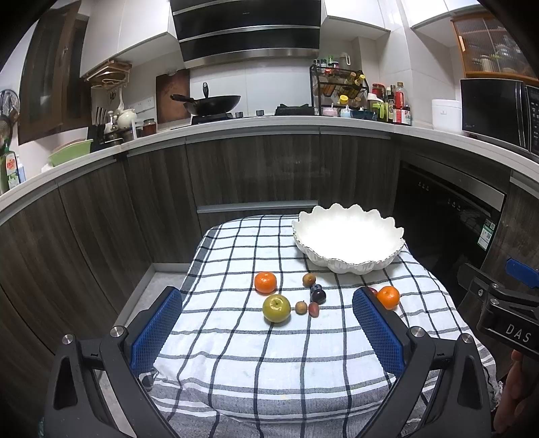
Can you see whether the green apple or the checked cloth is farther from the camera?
the green apple

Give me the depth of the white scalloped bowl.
~21.0 inches

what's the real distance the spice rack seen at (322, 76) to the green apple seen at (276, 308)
~48.6 inches

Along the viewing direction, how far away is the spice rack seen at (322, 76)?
~36.9 inches

